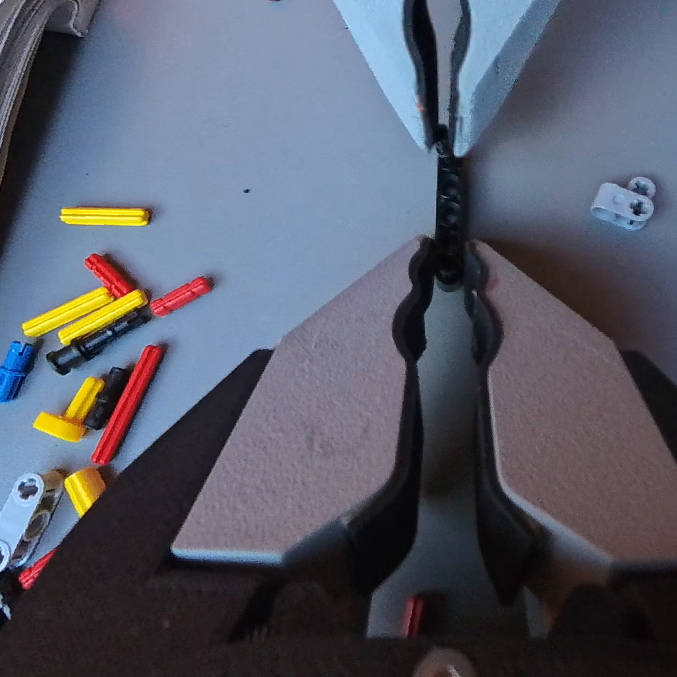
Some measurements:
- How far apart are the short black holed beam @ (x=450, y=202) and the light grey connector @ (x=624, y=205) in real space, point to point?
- 4.7 centimetres.
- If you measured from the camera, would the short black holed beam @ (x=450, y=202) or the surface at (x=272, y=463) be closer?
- The surface at (x=272, y=463).
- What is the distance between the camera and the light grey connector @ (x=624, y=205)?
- 13.4 centimetres.
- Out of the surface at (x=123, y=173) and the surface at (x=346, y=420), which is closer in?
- The surface at (x=346, y=420).
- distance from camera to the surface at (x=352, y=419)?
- 8.4 centimetres.
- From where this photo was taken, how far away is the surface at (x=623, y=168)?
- 14.3 centimetres.
